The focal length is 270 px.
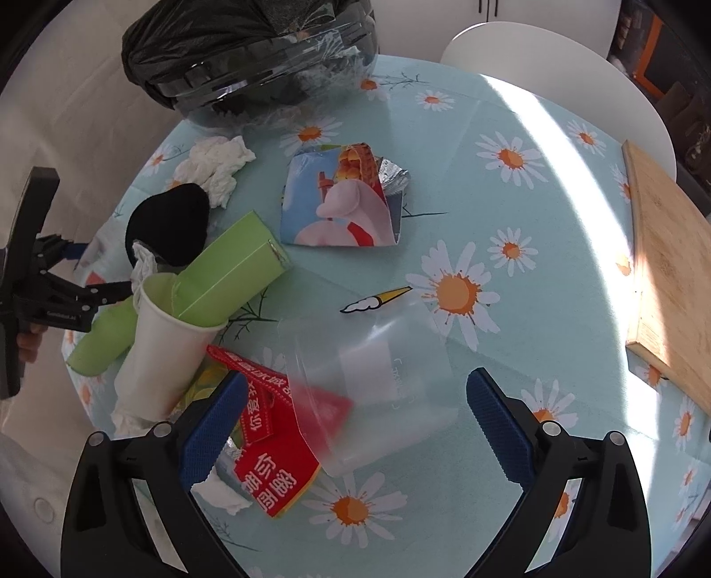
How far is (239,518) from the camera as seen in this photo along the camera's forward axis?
13.9 cm

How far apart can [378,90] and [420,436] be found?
1.024 feet

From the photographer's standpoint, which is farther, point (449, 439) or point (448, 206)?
point (448, 206)

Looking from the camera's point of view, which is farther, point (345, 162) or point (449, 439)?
point (345, 162)

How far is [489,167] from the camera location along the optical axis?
18.1 cm

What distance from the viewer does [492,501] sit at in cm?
11.9

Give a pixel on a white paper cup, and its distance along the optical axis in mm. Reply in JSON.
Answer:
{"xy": [165, 351], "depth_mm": 126}

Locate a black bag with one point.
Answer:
(200, 33)

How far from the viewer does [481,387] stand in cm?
9.1

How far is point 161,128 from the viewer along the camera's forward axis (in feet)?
1.34

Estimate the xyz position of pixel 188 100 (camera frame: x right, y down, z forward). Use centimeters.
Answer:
(-14.4, -16.9, 15.8)

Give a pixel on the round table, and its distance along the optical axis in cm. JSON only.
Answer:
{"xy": [533, 222], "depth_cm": 16.3}

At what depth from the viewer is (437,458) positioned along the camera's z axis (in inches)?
5.31

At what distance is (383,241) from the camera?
0.15m

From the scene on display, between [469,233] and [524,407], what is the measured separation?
127 millimetres

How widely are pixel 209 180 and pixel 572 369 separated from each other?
0.31m

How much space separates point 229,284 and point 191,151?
6.44 inches

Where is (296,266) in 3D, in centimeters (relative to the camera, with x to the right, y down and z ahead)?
(-3.9, -2.0, 18.3)

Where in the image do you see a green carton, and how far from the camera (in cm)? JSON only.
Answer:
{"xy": [231, 276], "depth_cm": 13.5}

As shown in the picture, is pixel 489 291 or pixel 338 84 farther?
pixel 338 84

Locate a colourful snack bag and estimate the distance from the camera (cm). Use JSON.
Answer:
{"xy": [342, 200], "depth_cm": 16.6}

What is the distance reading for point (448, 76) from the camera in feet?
0.73

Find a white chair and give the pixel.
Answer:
(556,67)
